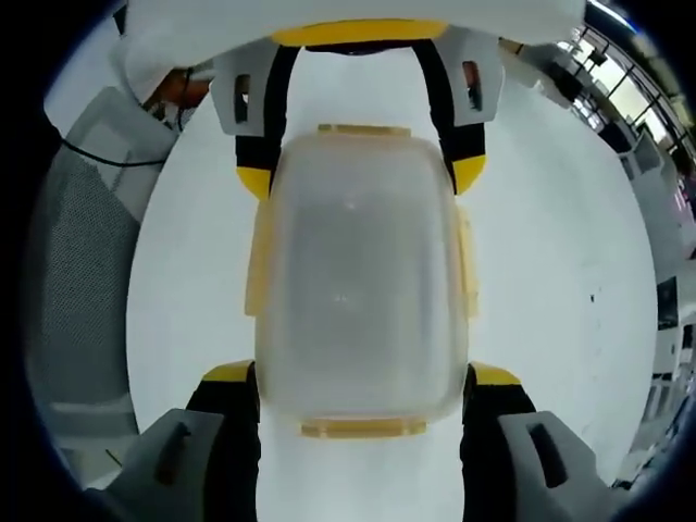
From the viewpoint of this photo, point (215,194) is 198mm away.
Measured from the camera, point (218,100) is 65mm away.
From the viewpoint of this photo, point (422,458) is 145mm away.
